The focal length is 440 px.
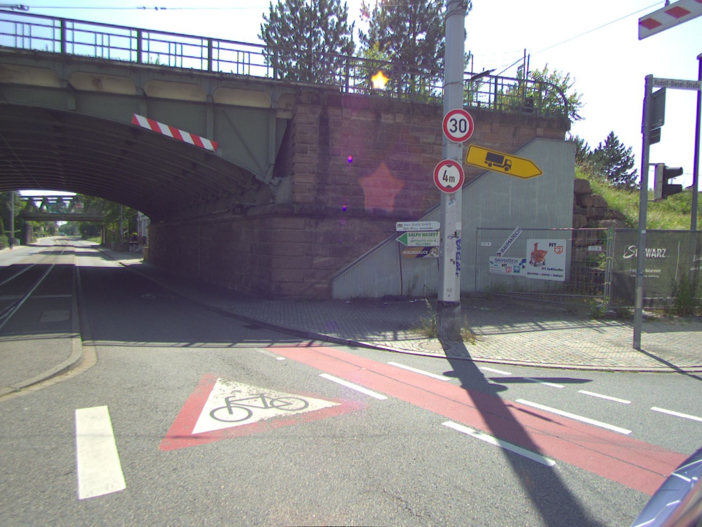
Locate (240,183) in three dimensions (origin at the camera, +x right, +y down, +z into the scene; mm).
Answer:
(-3511, -2439, 13728)

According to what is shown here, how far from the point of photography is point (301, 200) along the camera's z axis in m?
12.1

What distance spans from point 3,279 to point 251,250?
36.4ft

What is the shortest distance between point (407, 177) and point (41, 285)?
12.8 m

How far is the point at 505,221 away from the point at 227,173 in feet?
29.0

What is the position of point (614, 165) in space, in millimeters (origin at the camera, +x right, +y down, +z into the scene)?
(31135, -11123, 52501)

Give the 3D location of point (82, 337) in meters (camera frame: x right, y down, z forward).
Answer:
(-4.09, 1.09, 6.49)

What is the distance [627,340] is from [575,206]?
751 centimetres

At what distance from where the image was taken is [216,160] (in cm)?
1363

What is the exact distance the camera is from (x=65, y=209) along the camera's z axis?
255 ft

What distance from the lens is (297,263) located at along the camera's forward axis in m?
12.2

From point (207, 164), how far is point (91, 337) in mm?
7743

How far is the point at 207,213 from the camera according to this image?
18.2 m

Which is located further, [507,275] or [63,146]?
[63,146]

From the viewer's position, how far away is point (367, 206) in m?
12.6

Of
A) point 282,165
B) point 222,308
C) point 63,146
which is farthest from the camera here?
point 63,146

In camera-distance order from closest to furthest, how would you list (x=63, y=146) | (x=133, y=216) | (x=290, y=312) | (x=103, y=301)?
(x=290, y=312) < (x=103, y=301) < (x=63, y=146) < (x=133, y=216)

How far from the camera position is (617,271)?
10.2 metres

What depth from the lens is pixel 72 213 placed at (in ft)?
252

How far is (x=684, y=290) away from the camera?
34.1ft

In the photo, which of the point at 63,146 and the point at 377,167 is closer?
the point at 377,167

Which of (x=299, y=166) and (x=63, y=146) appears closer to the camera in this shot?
(x=299, y=166)

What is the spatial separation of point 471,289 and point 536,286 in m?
2.30
